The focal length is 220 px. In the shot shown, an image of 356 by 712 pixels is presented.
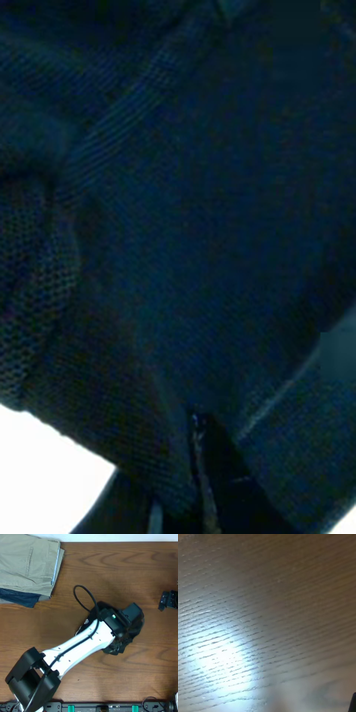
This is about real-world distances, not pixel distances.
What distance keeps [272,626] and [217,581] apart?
0.064 metres

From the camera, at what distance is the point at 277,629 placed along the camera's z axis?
8.16 inches

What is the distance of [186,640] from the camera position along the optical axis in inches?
7.78

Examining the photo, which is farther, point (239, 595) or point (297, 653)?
point (297, 653)

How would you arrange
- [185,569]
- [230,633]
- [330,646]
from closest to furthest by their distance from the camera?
[185,569] < [230,633] < [330,646]

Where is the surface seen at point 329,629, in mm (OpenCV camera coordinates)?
(58, 7, 216)

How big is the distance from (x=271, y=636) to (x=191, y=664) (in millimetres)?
85

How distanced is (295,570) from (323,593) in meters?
0.034

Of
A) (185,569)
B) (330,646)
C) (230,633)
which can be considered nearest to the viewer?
(185,569)

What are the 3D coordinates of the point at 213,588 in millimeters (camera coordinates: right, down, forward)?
(-45, -29, 183)

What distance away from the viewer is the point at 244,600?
0.191m

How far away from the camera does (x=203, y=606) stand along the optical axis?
0.188 metres

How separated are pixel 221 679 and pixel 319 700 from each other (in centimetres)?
11.4

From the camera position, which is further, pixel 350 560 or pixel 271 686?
pixel 271 686

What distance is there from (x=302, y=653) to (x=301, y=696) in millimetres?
56

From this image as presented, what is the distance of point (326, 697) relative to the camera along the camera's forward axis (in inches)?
9.83

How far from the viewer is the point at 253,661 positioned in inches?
8.55

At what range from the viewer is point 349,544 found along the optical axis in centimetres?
18.7

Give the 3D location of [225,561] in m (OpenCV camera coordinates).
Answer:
(-0.034, -0.050, 0.176)

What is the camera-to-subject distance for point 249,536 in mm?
172

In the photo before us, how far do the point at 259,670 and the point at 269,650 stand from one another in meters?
0.024

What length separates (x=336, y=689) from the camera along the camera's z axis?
247 millimetres

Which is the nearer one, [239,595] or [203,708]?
[239,595]
